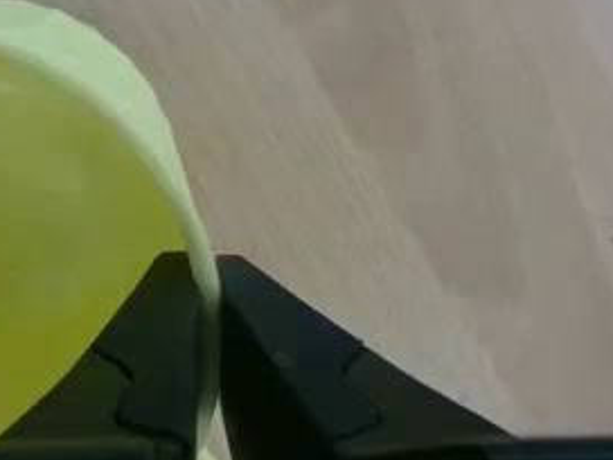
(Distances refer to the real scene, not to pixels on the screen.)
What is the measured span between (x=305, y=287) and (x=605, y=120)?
0.281ft

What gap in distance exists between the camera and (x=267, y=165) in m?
0.189

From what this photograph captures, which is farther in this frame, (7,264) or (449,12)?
(449,12)

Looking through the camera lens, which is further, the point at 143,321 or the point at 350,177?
the point at 350,177

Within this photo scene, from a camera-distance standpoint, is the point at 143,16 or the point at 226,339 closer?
the point at 226,339

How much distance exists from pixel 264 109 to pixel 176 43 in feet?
0.092

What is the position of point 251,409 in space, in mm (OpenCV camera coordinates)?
(-7, 21, 88)

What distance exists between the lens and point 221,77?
0.606 feet

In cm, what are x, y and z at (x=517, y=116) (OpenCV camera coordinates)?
(5.2, -2.9, 19.8)

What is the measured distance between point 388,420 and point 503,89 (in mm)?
146

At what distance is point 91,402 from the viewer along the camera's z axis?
6.2 centimetres

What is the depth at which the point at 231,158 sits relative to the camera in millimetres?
187

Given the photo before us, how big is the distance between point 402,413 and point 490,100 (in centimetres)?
14.2

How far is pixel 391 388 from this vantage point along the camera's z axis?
73mm

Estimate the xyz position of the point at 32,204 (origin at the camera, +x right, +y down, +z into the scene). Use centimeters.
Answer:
(-5.7, -0.5, 14.8)

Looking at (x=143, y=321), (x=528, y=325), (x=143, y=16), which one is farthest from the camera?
(x=528, y=325)

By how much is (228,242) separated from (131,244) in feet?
0.135

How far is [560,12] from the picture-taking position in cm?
19.7

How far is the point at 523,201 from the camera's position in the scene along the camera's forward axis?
200 mm

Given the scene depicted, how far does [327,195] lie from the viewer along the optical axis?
0.192m

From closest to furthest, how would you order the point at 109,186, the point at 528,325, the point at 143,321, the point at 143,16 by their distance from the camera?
the point at 143,321
the point at 109,186
the point at 143,16
the point at 528,325

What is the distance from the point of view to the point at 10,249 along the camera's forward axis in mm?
149
